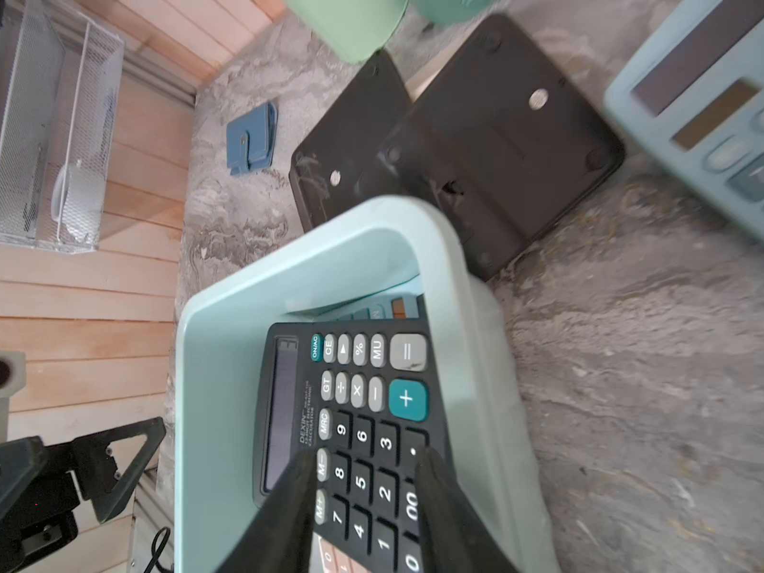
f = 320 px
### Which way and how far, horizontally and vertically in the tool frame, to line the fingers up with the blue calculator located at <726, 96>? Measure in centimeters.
right: 17.8 centimeters, up: 9.4 centimeters

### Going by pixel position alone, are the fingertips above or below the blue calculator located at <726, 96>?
below

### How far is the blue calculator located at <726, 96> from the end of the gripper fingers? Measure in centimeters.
23.4 centimeters

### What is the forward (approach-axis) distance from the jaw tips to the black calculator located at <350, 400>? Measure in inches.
2.8 inches

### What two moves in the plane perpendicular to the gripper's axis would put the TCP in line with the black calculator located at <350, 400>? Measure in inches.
left: 0.5 inches, down: 1.9 inches

